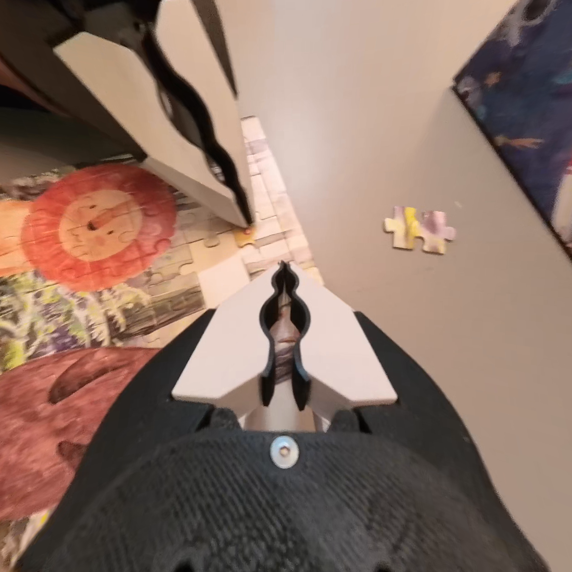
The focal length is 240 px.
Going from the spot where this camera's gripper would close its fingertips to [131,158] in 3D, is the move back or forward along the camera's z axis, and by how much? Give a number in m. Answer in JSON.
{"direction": "forward", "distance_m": 0.020}

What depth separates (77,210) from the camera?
16.2cm

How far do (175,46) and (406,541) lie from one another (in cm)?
17.6

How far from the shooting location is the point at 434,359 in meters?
0.148

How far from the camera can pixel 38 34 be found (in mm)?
84

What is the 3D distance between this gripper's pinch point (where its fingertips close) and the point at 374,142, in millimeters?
119

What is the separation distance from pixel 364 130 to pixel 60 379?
0.858 ft

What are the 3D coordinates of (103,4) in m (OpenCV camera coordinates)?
(-0.075, -0.115, 0.098)

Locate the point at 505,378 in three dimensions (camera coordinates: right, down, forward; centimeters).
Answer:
(13.3, 5.6, 14.6)

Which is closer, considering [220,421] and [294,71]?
[220,421]

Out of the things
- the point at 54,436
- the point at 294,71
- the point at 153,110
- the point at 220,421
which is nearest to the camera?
the point at 220,421

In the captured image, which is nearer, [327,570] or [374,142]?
[327,570]

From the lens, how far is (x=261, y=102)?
18.6 centimetres

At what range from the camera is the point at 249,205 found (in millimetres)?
148

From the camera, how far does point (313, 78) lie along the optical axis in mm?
192

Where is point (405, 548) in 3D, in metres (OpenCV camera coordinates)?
(0.019, 0.042, 0.038)

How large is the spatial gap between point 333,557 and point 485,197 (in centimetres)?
21.9

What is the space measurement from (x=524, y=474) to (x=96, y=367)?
25.2 centimetres

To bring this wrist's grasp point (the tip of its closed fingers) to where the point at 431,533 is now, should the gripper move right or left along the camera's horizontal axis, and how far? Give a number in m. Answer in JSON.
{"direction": "right", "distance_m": 0.024}

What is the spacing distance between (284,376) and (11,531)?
16.0 cm

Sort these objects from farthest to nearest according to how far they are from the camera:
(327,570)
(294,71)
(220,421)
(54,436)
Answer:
(294,71) → (54,436) → (220,421) → (327,570)

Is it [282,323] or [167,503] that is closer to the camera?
[167,503]

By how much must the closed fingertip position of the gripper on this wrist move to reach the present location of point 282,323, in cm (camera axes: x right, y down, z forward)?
(-0.2, 3.8, -0.3)

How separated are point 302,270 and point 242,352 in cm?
5.8

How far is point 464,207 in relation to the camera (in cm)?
17.0

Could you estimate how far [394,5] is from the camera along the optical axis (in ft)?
0.691

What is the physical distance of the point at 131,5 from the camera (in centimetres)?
10.3
